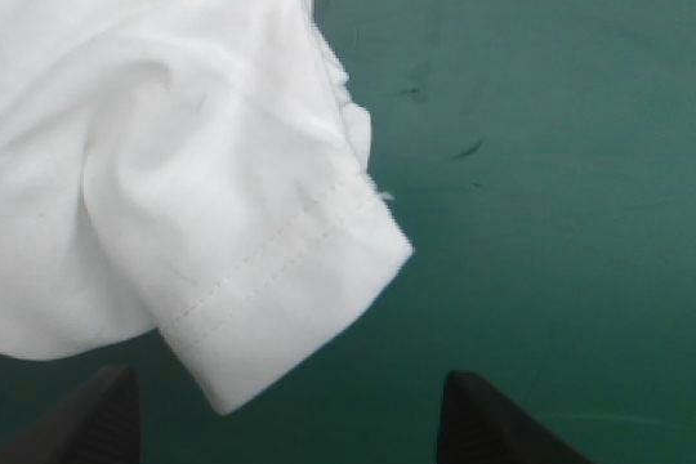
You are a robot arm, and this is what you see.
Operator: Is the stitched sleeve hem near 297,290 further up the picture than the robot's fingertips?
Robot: yes
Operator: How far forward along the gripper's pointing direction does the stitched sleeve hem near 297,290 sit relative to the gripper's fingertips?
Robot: approx. 0.020 m
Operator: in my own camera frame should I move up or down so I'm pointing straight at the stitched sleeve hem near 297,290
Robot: up
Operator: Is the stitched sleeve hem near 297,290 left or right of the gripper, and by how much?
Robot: 0.002 m right
